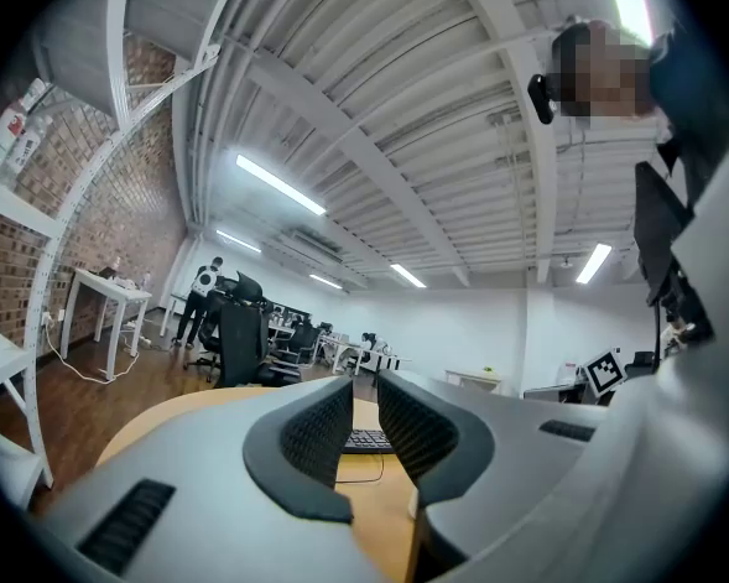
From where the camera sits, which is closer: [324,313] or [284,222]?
[284,222]

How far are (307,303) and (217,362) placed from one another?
278.0 cm

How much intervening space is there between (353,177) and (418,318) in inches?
130.11

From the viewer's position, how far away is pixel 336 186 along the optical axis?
7.656 ft

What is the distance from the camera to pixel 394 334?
451.0 cm

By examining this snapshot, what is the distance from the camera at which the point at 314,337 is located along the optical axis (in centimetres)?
282.9

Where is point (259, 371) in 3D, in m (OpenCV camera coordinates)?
(-0.799, 0.618, 1.257)

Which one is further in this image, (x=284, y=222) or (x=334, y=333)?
(x=334, y=333)

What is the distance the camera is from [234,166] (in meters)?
2.105

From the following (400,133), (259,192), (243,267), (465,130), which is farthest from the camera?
(243,267)

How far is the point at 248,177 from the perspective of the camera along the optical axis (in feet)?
7.560

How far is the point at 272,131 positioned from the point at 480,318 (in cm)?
457.6

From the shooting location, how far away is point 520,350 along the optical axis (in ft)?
9.383

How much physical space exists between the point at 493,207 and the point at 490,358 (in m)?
2.781

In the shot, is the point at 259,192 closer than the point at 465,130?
No

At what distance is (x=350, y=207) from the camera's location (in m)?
2.710

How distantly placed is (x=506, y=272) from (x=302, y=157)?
418.6 centimetres

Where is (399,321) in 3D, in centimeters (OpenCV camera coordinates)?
(85.2, 73.5, 452.2)

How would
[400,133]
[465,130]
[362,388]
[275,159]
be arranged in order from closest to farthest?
[465,130] < [400,133] < [275,159] < [362,388]

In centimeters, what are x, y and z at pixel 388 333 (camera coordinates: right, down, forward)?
(59.0, 106.1, 461.0)

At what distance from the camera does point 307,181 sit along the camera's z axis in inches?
91.03

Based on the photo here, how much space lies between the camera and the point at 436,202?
223.8 cm

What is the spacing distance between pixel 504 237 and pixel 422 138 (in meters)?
2.016
